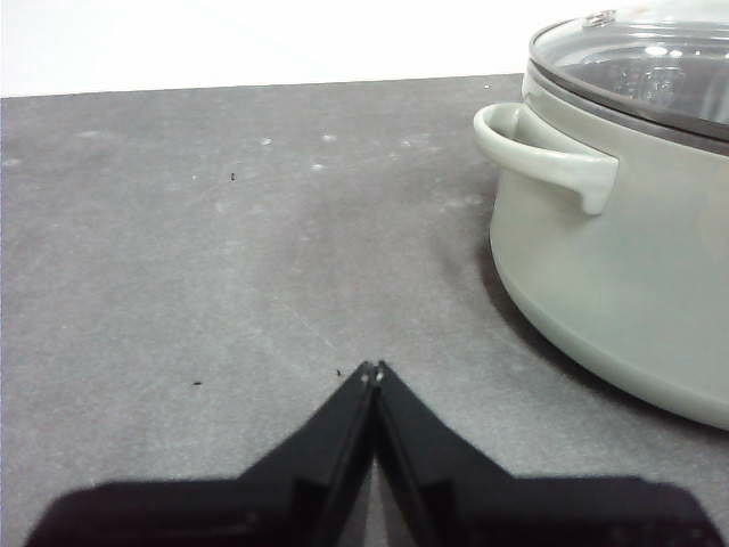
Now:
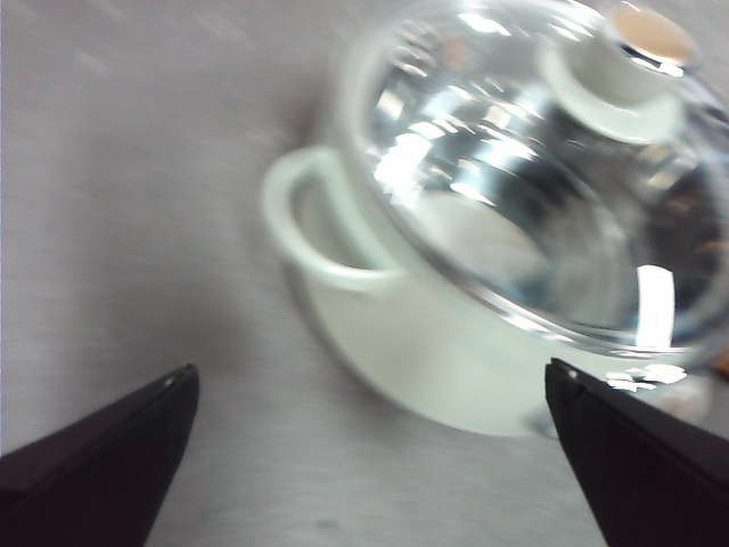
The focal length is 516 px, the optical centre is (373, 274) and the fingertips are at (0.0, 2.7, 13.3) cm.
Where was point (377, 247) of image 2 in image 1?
[587, 150]
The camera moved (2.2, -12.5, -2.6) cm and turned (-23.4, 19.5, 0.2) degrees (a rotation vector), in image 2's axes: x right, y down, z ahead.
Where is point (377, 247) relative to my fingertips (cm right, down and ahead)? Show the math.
Same point in image 1: (587, 150)
Lens distortion: small
Without the rotation = (587, 150) rotated by (23.4, -19.5, -0.2) degrees = (420, -91)
Disparity in y = -91 - 247 = -338 px
Pixels from centre = -91 - 274 = -365 px
Depth = (focal length · move down - pixels from centre · move ahead) / disparity = (516 · (-12.5) - (-365) · (-2.6)) / (-338) = (-6450 - 949) / (-338) = -7399 / (-338) = 21.9 cm
Right of the camera = (x - centre x) · depth / focal length = (377 - 373) · 21.9 / 516 = 0.2 cm
Down from the camera = (y - centre y) · depth / focal length = (247 - 274) · 21.9 / 516 = -1.1 cm
From the fingertips = (right, down, depth) - fingertips = (0.2, -1.1, 21.9) - (0.0, 2.7, 13.3) = (0.2, -3.8, 8.6) cm
Between the fingers? no
